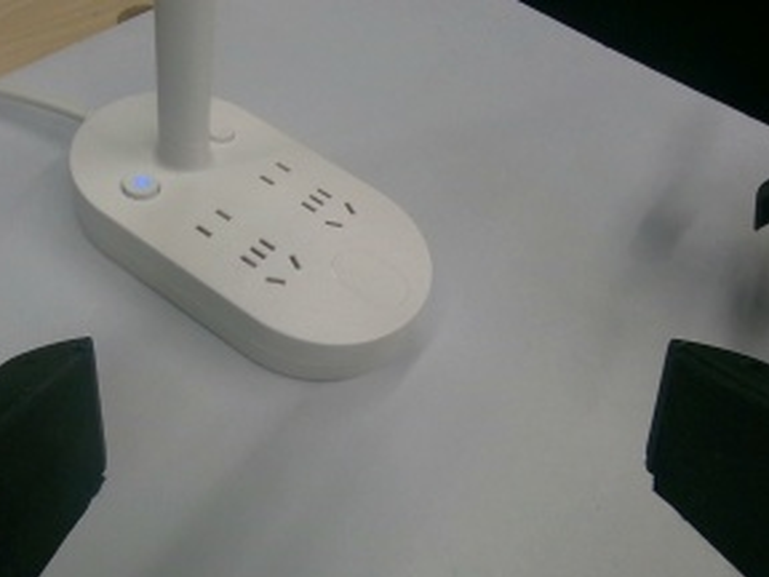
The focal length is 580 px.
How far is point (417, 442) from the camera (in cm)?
24.4
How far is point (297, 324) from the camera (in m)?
0.228
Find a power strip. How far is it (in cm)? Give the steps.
Pixel: (260, 236)
Edge pixels: (80, 128), (406, 332)
Size in the image = √((406 − 80)² + (332 − 128)²) = 385 px
Actual size ≈ 17.5 cm
Distance from the camera = focal length × actual size ÷ size in the image = 580 × 17.5 ÷ 385 = 26.4 cm
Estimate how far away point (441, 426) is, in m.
0.251
